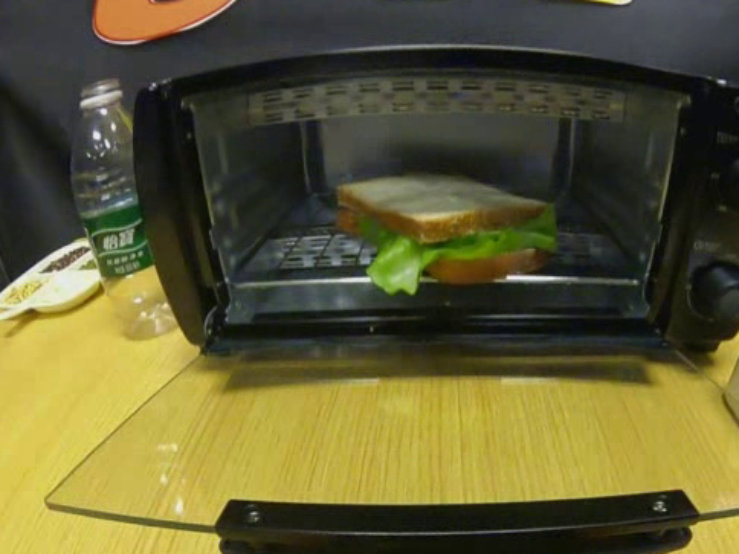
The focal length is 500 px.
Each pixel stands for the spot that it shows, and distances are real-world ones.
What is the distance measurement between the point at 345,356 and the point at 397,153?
270mm

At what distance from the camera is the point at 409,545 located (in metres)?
0.09

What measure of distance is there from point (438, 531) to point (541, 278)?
193 mm

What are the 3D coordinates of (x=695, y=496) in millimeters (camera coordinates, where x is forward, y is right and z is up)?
(155, 140, -102)

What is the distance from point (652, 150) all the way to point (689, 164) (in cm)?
3.2

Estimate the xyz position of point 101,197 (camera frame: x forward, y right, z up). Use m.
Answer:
(0.292, -0.182, 0.072)

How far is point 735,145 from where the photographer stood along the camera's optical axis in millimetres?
182

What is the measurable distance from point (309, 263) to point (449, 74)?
0.515ft

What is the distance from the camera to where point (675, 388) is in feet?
0.74

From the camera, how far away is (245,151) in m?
0.30

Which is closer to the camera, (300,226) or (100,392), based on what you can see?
(100,392)

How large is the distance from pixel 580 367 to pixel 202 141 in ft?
0.84

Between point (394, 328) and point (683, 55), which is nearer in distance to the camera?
point (394, 328)

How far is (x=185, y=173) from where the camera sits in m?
0.24

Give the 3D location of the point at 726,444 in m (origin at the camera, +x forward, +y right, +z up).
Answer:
(0.179, 0.175, -0.086)

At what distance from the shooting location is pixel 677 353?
0.25m

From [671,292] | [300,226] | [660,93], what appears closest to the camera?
[660,93]

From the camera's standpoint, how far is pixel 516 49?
19.1cm

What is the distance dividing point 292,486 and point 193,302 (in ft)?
0.43

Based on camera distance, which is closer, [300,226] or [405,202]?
[405,202]

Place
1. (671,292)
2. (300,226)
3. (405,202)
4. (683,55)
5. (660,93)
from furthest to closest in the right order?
(683,55), (300,226), (405,202), (671,292), (660,93)

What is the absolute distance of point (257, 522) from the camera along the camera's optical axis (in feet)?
0.33

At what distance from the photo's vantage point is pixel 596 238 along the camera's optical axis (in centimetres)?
30.7
